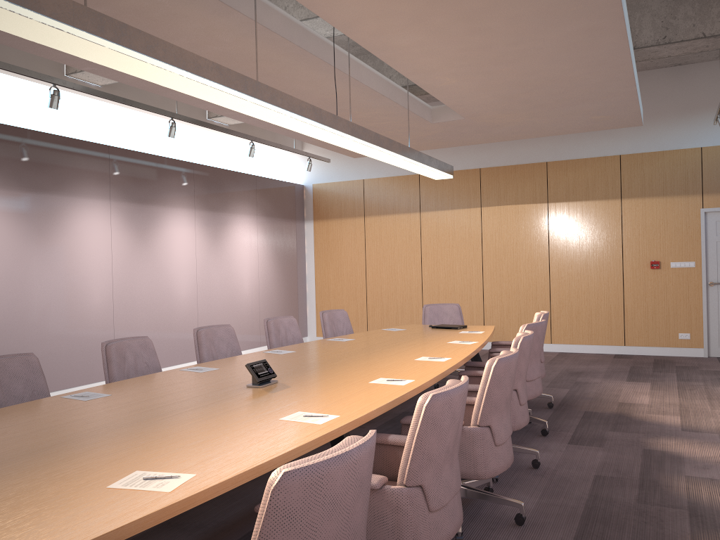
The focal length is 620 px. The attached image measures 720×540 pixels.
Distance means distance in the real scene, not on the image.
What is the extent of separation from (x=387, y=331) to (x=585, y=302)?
451 centimetres

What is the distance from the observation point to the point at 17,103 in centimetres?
706

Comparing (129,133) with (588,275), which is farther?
(588,275)

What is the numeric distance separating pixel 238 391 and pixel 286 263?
7901 mm

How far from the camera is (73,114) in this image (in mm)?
7712

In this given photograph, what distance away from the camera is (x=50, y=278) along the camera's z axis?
7003 millimetres

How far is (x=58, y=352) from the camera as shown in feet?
23.2

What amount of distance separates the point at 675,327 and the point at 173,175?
7.61 m

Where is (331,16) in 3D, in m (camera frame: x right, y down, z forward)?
(-0.19, -1.67, 4.11)

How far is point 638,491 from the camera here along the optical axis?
388cm

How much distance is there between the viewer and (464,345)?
17.4 ft

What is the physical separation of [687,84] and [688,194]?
1606 mm

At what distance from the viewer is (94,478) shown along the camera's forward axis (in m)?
2.11

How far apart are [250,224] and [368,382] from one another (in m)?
7.08

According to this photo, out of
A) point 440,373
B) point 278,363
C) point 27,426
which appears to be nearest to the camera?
point 27,426

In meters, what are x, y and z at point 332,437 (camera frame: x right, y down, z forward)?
(-0.12, 0.71, 2.64)

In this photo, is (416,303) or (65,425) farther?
(416,303)

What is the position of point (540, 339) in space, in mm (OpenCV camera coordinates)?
(1492, 573, 5160)

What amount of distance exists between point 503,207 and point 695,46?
398 centimetres

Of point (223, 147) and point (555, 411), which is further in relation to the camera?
point (223, 147)

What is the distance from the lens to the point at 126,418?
117 inches

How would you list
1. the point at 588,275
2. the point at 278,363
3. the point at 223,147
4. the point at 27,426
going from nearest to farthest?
the point at 27,426 < the point at 278,363 < the point at 588,275 < the point at 223,147

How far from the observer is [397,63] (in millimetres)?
5102
